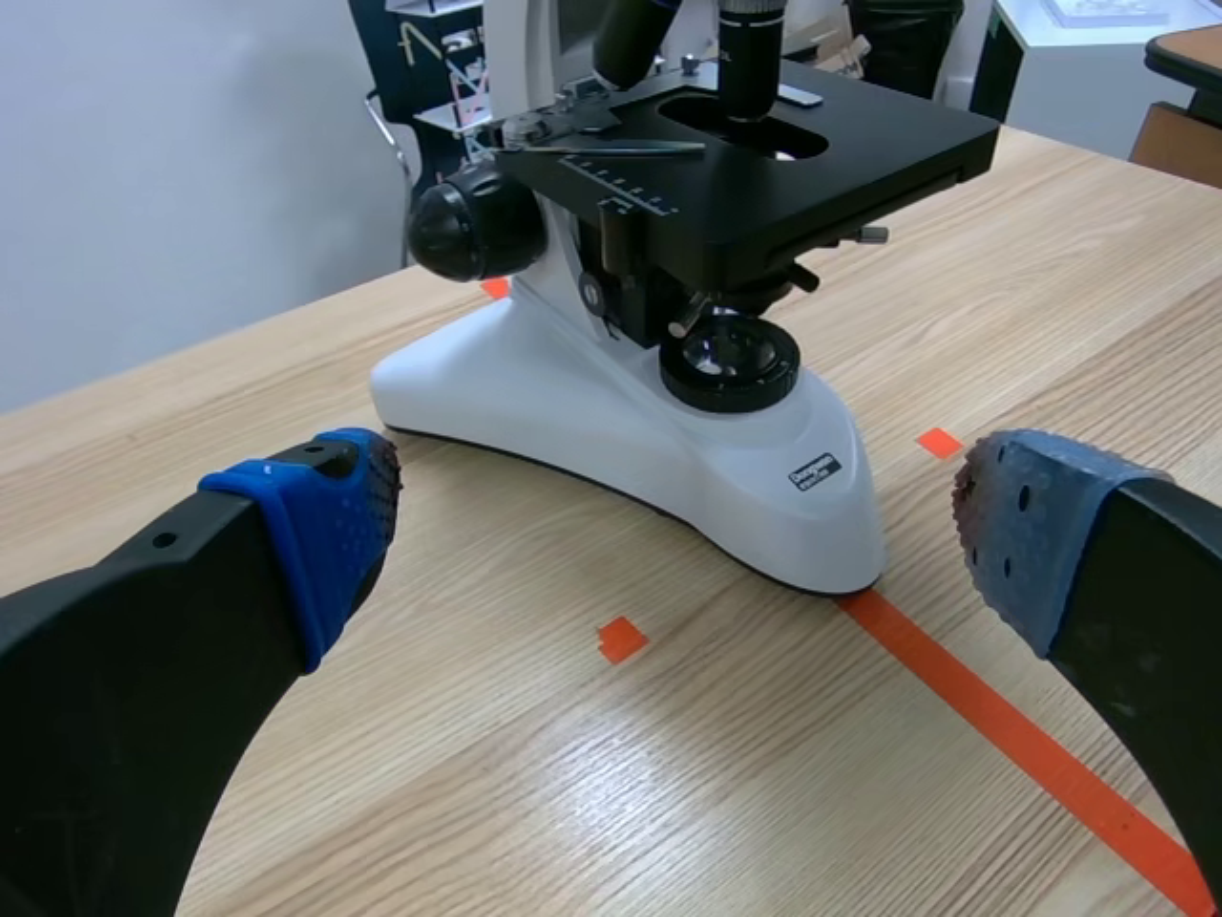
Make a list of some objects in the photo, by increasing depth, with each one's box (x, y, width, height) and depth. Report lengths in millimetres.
1. white and black microscope: [372, 0, 627, 594]; 233 mm
2. orange tape strip: [838, 590, 378, 327]; 258 mm
3. orange tape strip: [598, 617, 51, 48]; 336 mm
4. orange tape strip: [916, 428, 46, 30]; 414 mm

